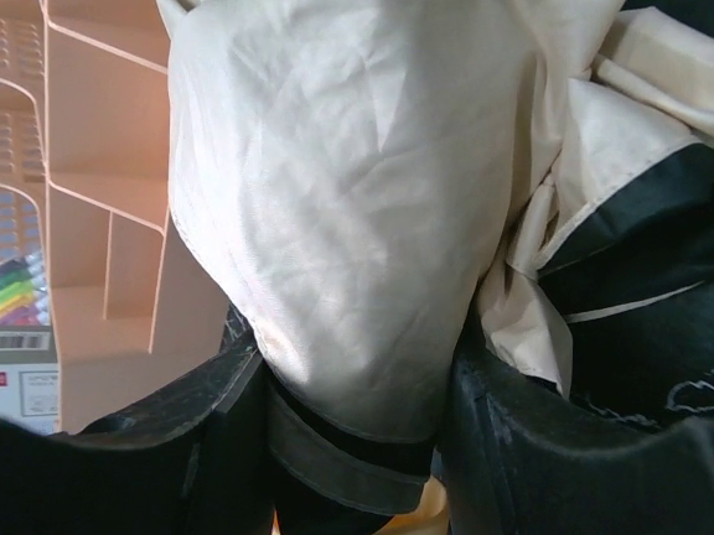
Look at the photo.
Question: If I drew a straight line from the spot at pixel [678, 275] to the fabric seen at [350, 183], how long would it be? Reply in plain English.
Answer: Approximately 6.5 centimeters.

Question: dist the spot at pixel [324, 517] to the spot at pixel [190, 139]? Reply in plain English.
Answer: They're about 8.6 centimeters apart.

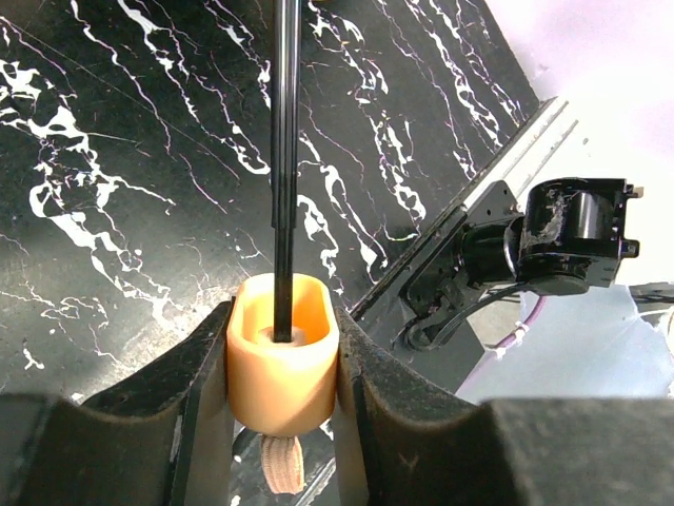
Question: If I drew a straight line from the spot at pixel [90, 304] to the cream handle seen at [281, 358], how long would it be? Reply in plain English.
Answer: Approximately 22.0 centimeters.

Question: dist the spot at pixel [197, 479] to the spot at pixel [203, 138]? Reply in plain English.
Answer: They're about 29.1 centimeters apart.

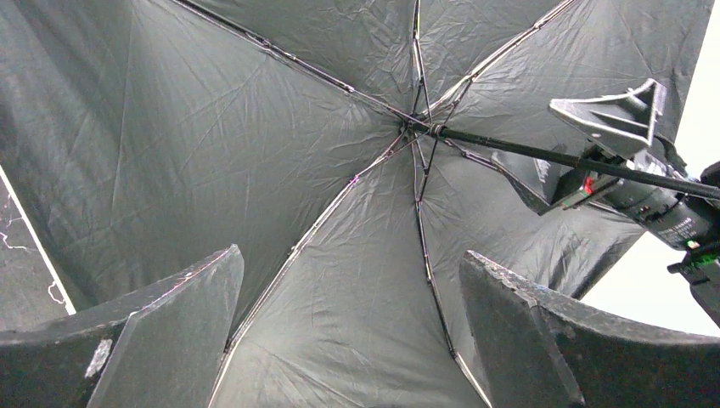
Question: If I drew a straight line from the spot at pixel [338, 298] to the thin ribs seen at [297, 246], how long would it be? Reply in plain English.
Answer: Approximately 9.1 centimeters.

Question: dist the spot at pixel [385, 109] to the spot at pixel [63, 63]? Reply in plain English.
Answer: They're about 33.0 centimeters apart.

